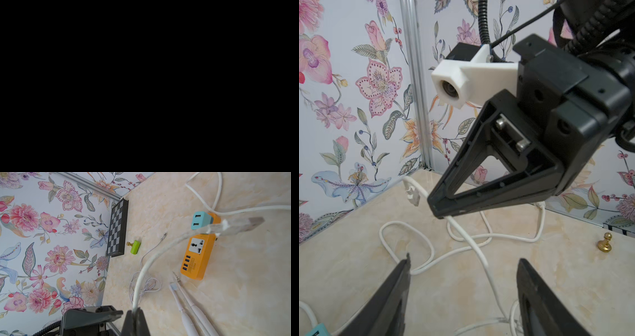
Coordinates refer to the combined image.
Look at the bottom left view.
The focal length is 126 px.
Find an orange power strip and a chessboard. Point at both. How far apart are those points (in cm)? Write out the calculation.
Orange power strip: pixel (197, 258), depth ≈ 31.1 cm
Chessboard: pixel (117, 228), depth ≈ 74.1 cm
Difference in the image plane ≈ 28.9 cm
Depth difference = 74.1 - 31.1 = 43.0 cm
Straight-line distance = √(difference in the image plane² + depth difference²) = √(28.9² + 43.0²) = 51.8 cm
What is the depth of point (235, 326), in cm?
25.3
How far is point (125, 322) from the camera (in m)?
0.083
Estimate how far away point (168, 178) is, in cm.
50.4
